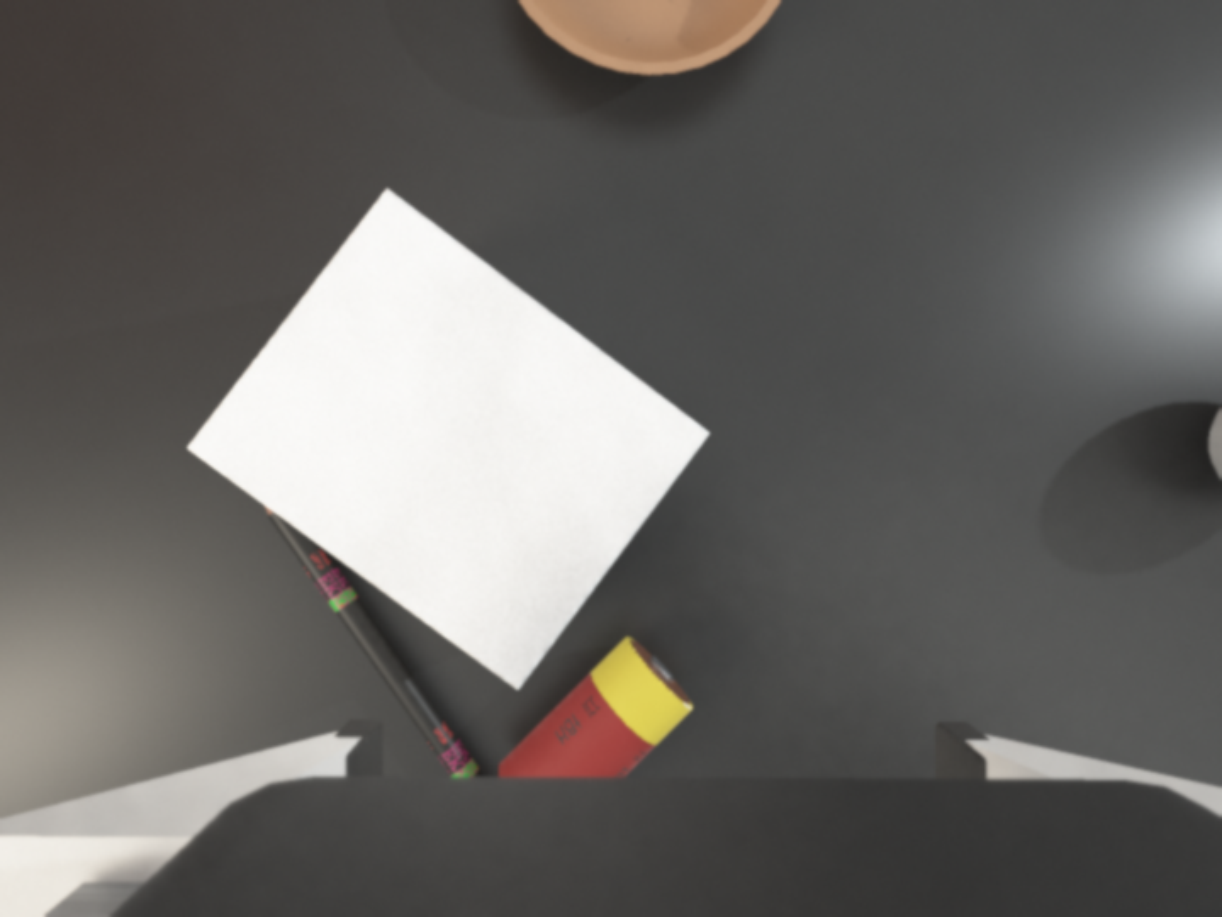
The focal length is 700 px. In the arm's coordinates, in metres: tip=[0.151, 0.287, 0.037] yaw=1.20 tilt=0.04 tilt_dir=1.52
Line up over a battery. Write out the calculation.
Battery: at (605, 720)
Spot straight below the gripper: (634, 662)
Offset right in the image ~ -0.008 m
Offset up in the image ~ -0.015 m
Image right, in the arm's axes = (cos(yaw), sin(yaw)) = (cos(1.20), sin(1.20)) = (0.362, 0.932)
Image up, in the arm's axes = (-sin(yaw), cos(yaw)) = (-0.932, 0.362)
Move = offset right * image right + offset up * image up = -0.008 * (0.362, 0.932) + (-0.015) * (-0.932, 0.362) = (0.011, -0.013) m
New position = tip + move = (0.151, 0.287) + (0.011, -0.013) = (0.162, 0.274) m
Distance to move = sqrt(0.011**2 + (-0.013)**2) = 0.017 m
Lined up before the move (within 0.02 m)? 0.017 < 0.02, so yes
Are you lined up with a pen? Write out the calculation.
Pen: at (377, 649)
Spot straight below the gripper: (634, 662)
Offset right in the image ~ -0.072 m
Offset up in the image ~ -0.001 m
Image right, in the arm's axes = (cos(yaw), sin(yaw)) = (cos(1.20), sin(1.20)) = (0.362, 0.932)
Image up, in the arm's axes = (-sin(yaw), cos(yaw)) = (-0.932, 0.362)
Move = offset right * image right + offset up * image up = -0.072 * (0.362, 0.932) + (-0.001) * (-0.932, 0.362) = (-0.025, -0.067) m
New position = tip + move = (0.151, 0.287) + (-0.025, -0.067) = (0.126, 0.220) m
Distance to move = sqrt((-0.025)**2 + (-0.067)**2) = 0.072 m
Lined up (within 0.02 m)? 0.072 >= 0.02, so no
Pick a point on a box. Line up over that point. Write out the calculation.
Box: at (448, 438)
Spot straight below the gripper: (634, 662)
Offset right in the image ~ -0.043 m
Offset up in the image ~ 0.057 m
Image right, in the arm's axes = (cos(yaw), sin(yaw)) = (cos(1.20), sin(1.20)) = (0.362, 0.932)
Image up, in the arm's axes = (-sin(yaw), cos(yaw)) = (-0.932, 0.362)
Move = offset right * image right + offset up * image up = -0.043 * (0.362, 0.932) + 0.057 * (-0.932, 0.362) = (-0.069, -0.019) m
New position = tip + move = (0.151, 0.287) + (-0.069, -0.019) = (0.082, 0.268) m
Distance to move = sqrt((-0.069)**2 + (-0.019)**2) = 0.072 m
Lined up before the move (within 0.02 m)? 0.072 >= 0.02, so no
